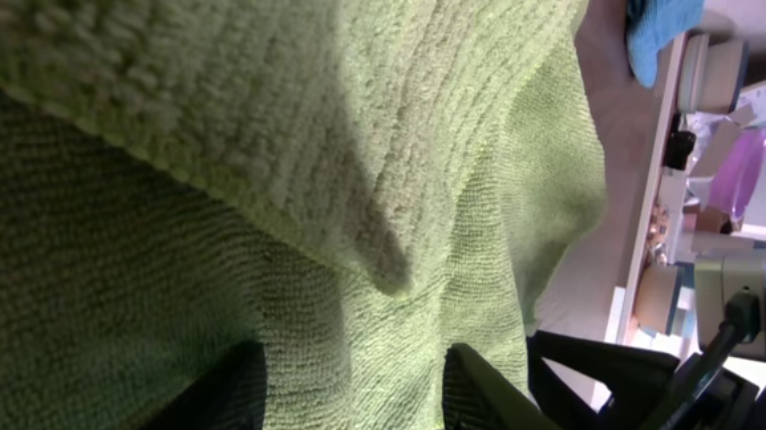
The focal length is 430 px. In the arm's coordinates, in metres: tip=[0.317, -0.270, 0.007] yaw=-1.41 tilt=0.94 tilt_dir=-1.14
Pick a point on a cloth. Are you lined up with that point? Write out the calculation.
Cloth: pixel (353, 402)
Spot straight below the gripper: (308, 345)
Gap right in the image: about 0.017 m
Gap up in the image: about -0.025 m
Image right, in the arm's axes = (cos(yaw), sin(yaw)) = (cos(-1.41), sin(-1.41)) = (0.160, -0.987)
Image up, in the arm's axes = (-sin(yaw), cos(yaw)) = (0.987, 0.160)
Move = gap right * image right + gap up * image up = 0.017 * (0.160, -0.987) + (-0.025) * (0.987, 0.160) = (-0.022, -0.021) m
New position = tip + move = (0.317, -0.270) + (-0.022, -0.021) = (0.295, -0.291) m
Distance to move = sqrt((-0.022)^2 + (-0.021)^2) = 0.030 m
Lined up (within 0.02 m)? 0.030 >= 0.02, so no
